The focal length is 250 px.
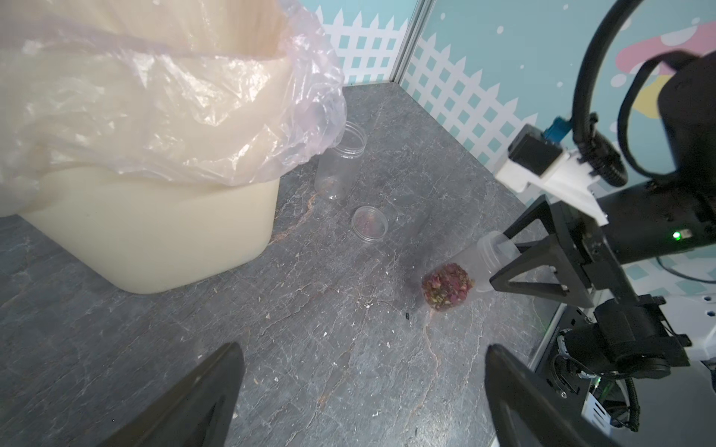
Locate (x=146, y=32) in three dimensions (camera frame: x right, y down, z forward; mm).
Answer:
(-216, -172, 249)

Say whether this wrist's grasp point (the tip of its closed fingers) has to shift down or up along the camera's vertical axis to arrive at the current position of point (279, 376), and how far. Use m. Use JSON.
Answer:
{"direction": "down", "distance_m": 0.120}

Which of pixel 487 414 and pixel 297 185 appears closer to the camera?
pixel 487 414

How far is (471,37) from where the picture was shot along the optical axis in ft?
2.190

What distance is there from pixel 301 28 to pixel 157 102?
10.5cm

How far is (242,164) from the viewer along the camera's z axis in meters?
0.149

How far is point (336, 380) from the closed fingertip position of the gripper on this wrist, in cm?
24.6

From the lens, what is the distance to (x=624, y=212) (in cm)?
20.6

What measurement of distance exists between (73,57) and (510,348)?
20.74 inches

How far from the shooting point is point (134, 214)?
171 mm

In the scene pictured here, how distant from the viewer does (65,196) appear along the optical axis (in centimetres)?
14.2

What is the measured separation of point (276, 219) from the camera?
15.55 inches

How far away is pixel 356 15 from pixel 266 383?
745 mm

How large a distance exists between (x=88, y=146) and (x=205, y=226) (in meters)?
0.108

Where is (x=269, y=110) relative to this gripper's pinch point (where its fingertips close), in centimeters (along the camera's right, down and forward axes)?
(-5.3, -10.7, 4.8)

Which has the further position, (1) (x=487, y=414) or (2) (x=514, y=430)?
(1) (x=487, y=414)

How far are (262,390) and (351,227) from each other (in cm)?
24.5

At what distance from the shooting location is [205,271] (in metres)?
0.278

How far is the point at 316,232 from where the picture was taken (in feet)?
1.329

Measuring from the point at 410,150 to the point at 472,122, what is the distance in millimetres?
259

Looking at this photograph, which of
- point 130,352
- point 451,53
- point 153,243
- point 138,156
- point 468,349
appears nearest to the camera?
point 138,156

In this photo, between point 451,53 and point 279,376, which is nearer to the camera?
point 279,376

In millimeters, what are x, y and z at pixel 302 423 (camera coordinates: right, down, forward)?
(-63, 208, 268)

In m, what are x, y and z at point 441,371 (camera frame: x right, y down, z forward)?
(0.109, 0.199, 0.343)

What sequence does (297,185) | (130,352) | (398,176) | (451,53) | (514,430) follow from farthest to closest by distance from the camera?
(451,53) → (398,176) → (297,185) → (130,352) → (514,430)

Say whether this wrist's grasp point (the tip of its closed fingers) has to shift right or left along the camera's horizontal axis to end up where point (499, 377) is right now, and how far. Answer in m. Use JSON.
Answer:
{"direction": "right", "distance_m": 0.047}

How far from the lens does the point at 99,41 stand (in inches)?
4.16
